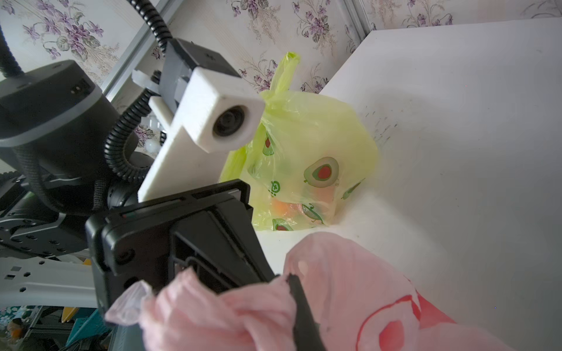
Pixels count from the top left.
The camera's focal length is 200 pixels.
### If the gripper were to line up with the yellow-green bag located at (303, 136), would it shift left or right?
right

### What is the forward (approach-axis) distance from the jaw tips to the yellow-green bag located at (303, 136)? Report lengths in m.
0.200

